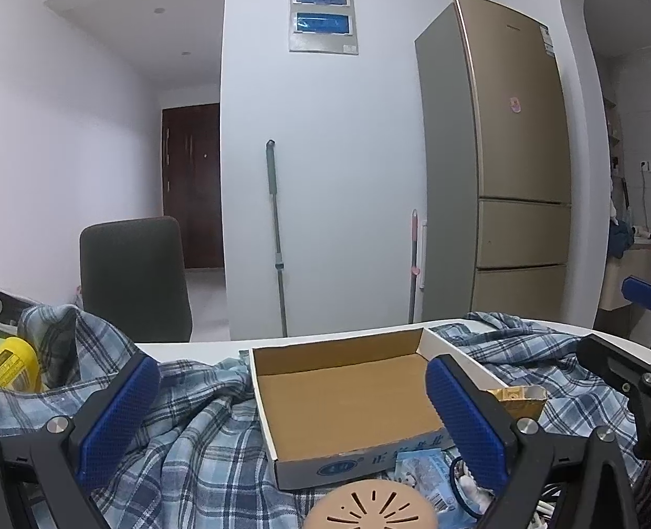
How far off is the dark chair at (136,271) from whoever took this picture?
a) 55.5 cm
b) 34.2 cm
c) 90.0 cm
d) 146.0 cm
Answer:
c)
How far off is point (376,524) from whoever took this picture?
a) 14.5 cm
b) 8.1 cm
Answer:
a)
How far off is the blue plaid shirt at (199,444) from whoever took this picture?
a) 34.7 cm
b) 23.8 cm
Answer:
b)
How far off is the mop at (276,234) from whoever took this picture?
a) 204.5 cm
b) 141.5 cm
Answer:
b)
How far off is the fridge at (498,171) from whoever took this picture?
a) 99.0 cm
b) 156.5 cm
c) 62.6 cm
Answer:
a)
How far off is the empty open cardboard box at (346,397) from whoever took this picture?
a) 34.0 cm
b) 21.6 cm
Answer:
a)
